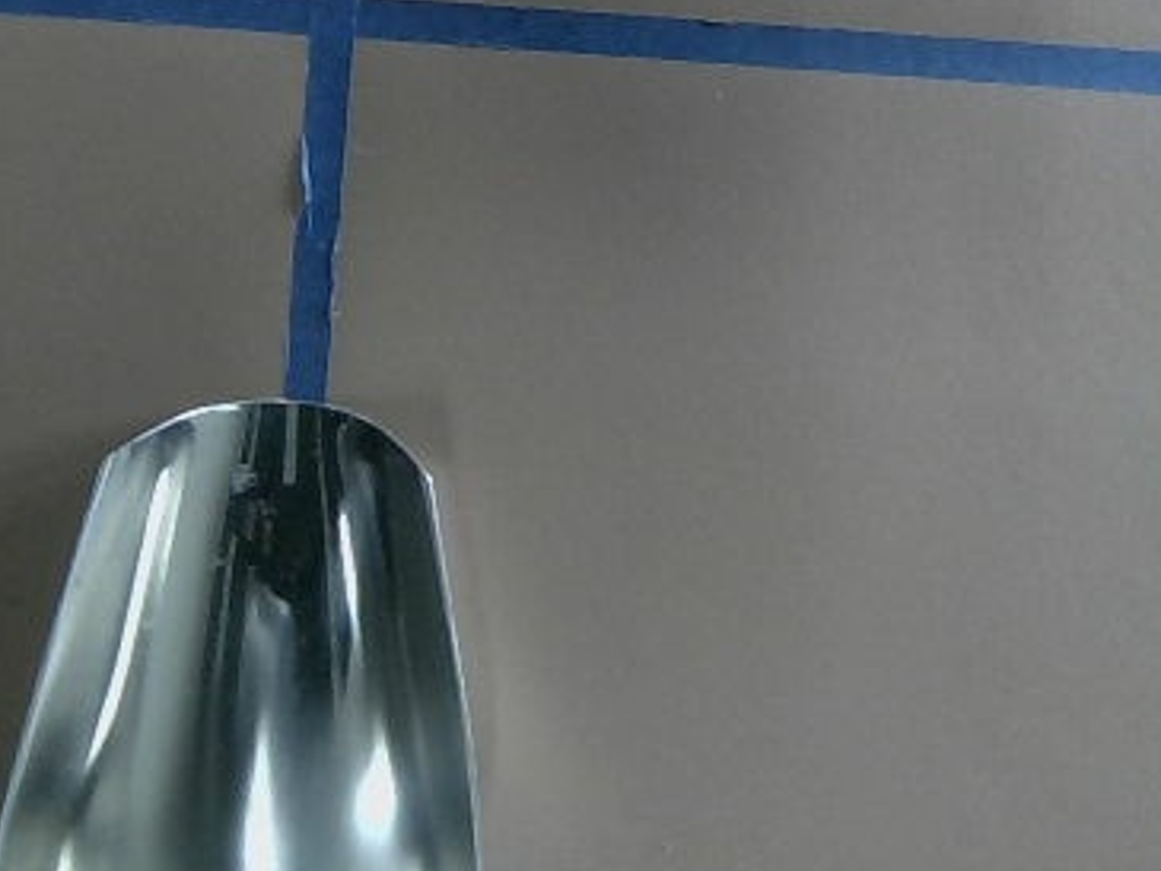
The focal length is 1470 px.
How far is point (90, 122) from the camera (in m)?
0.338
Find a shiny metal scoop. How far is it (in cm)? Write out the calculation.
Position in the image: (236, 859)
Edge pixels: (27, 724), (465, 724)
Size in pixels = 465 − 27 = 438 px
Actual size ≈ 9.1 cm
Depth = focal length × actual size ÷ size in pixels = 1470 × 9.1 ÷ 438 = 30.5 cm
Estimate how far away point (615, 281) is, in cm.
34.2
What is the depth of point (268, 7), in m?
0.341
